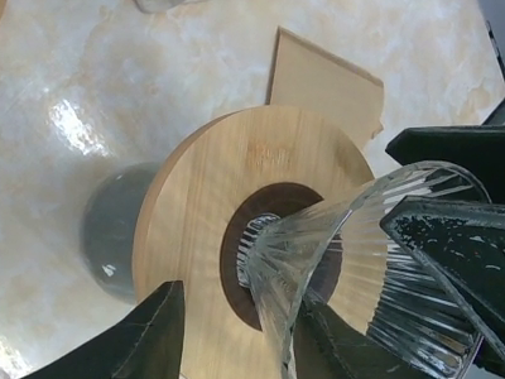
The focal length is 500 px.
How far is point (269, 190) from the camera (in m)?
0.191
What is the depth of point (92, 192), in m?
0.298
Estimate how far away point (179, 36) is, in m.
0.320
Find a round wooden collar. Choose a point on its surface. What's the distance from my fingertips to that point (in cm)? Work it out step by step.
Where the fingertips would meet: at (235, 299), depth ≈ 14.9 cm
Round wooden collar: at (260, 159), depth ≈ 18.8 cm
Ahead = object depth − fingertip depth = 18.8 − 14.9 = 3.9 cm
Right of the fingertips ≈ 1.0 cm
Down from the fingertips ≈ -4.8 cm
Total distance = √(ahead² + right² + down²) = √(3.9² + 1.0² + (-4.8)²) = 6.3 cm
